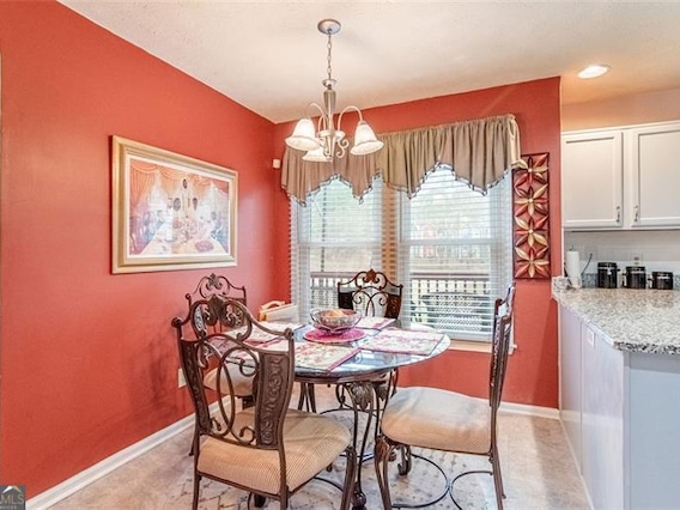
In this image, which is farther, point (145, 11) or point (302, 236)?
point (302, 236)

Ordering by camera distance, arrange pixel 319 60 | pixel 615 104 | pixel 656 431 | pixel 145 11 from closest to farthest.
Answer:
pixel 656 431
pixel 145 11
pixel 319 60
pixel 615 104

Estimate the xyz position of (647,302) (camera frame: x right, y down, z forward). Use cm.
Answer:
(181, 28, 233)

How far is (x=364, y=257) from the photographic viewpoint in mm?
3567

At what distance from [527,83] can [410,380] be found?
252 cm

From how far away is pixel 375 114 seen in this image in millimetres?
3474

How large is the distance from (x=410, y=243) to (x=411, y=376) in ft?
3.70

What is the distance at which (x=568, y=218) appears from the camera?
3.04 meters

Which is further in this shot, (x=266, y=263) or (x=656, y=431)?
(x=266, y=263)

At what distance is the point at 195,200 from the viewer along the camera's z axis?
9.32 ft

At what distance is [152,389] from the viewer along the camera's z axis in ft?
8.25

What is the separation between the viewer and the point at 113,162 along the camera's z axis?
7.39ft

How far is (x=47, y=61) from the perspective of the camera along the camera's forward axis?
1.93 meters

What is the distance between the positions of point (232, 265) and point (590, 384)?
2587mm

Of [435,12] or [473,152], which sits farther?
[473,152]

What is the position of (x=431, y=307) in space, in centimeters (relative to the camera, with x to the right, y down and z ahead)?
(78, 45, 335)

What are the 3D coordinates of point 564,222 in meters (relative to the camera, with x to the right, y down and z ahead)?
(1.71, -0.25, 3.01)

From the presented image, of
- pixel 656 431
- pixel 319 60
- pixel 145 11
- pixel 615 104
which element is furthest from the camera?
pixel 615 104

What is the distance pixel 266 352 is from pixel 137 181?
1.65 meters

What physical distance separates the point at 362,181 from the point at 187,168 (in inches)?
57.2

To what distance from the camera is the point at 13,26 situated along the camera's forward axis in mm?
1790

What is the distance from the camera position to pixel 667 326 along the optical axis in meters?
1.55

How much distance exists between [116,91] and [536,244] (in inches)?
119
